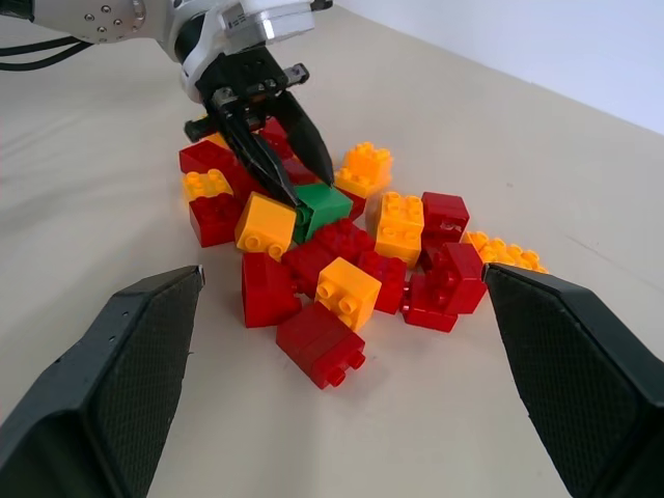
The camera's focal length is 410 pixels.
What is the direct line distance between the spot at <130, 253> and the spot at <372, 240> in cm? Leave out the unit. Answer: 15.6
How far does the spot at <303, 166> lie from the point of view of this shot in cm? Leave out the unit. Answer: 30.2
What's the length of the vector from the spot at <296, 212> to the spot at <564, 376> in cm? Leave out the unit. Answer: 21.2
Which sits in front relative to the camera, the spot at <564, 376> or the spot at <372, 240>? Answer: spot at <564, 376>
Distance from camera: which is greater, the spot at <406, 322> or the spot at <154, 393>? Answer: spot at <406, 322>
Tell me the distance from the camera to the spot at <130, 253>. In cm, please. Leave out the unit. Answer: 26.0
